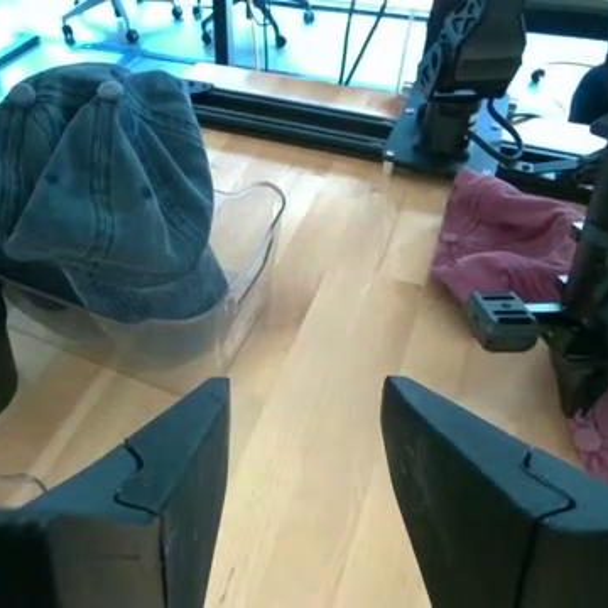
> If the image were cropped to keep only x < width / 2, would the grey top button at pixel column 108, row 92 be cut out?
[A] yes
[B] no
B
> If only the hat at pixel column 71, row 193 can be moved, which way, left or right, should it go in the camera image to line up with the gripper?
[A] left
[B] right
B
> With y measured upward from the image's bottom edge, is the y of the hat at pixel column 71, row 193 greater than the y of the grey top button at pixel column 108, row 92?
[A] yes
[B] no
B
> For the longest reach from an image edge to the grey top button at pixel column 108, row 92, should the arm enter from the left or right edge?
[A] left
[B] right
B
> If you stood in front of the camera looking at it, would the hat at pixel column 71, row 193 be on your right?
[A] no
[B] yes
B
